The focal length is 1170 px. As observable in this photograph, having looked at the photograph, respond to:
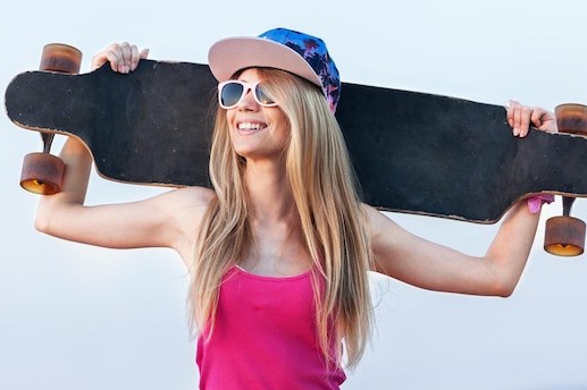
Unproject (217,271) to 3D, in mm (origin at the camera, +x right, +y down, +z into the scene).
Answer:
(-204, 205, 3137)

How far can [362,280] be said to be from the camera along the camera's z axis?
3327mm

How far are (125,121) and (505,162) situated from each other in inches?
47.3

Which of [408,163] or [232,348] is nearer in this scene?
[232,348]

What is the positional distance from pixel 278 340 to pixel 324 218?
0.41 meters

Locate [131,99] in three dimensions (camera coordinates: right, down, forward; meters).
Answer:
(-0.50, -0.29, 3.59)

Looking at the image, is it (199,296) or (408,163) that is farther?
(408,163)

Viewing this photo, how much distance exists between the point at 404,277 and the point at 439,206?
334 mm

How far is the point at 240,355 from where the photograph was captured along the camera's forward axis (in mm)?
3081

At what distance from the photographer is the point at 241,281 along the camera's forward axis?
124 inches

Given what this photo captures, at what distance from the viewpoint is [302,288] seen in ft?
10.4

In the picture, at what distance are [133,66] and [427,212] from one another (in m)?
1.03

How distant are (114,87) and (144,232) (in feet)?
1.68

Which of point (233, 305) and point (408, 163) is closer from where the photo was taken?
point (233, 305)

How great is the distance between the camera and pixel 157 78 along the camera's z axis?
3.61m

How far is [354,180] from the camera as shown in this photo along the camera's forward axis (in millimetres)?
3569

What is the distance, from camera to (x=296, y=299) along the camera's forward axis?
3.14m

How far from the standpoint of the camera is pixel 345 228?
336cm

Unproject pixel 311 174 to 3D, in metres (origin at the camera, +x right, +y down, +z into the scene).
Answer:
(0.05, -0.06, 3.32)

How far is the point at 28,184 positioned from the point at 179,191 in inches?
16.9

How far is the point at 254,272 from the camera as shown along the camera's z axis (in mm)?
3221
